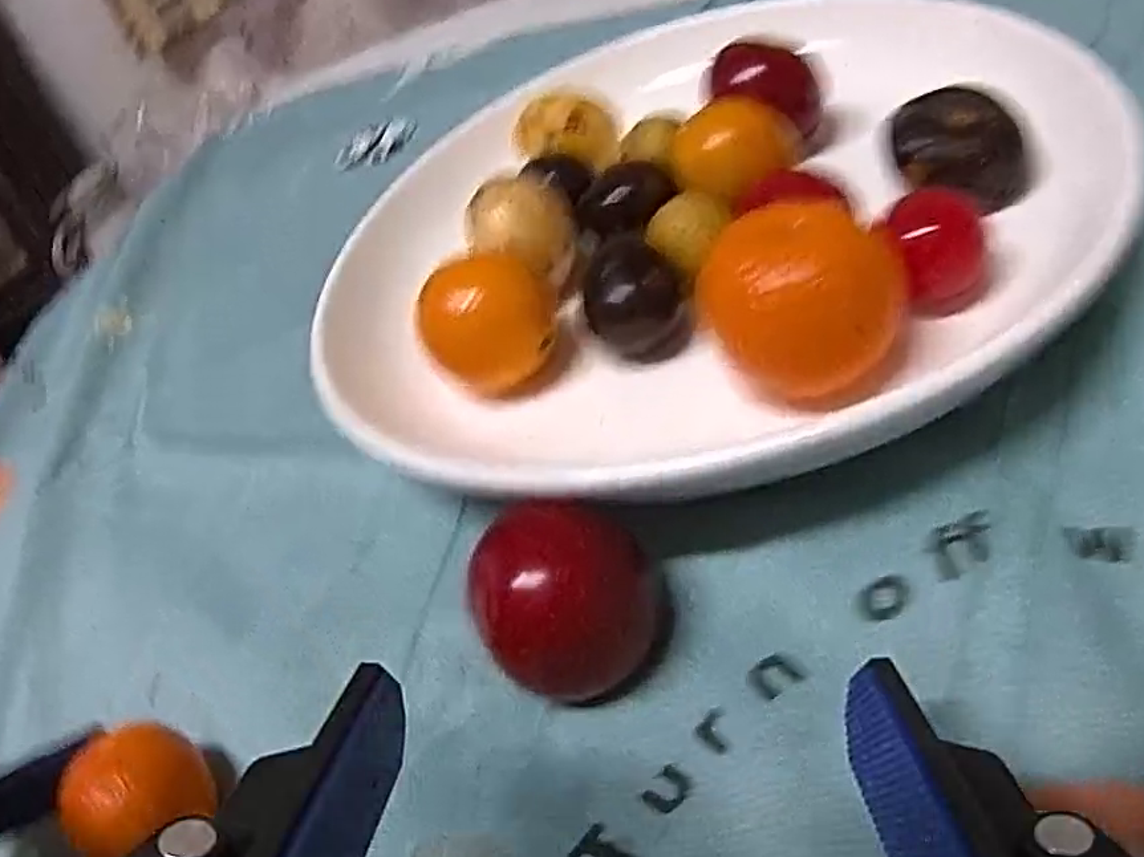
Operator: Listing them left to right as the camera sees them, which should I name first, the orange @ (799, 292) or the small red fruit @ (563, 592)?
Robot: The small red fruit.
Operator: If the orange @ (799, 292) were exchanged with the small red fruit @ (563, 592), would the orange @ (799, 292) have to travel rightward in the camera's view?
Robot: No.
Operator: If the picture were mirrored top-to-bottom, would the small red fruit @ (563, 592) then sit nearer the top edge than the orange @ (799, 292)?
Robot: Yes.
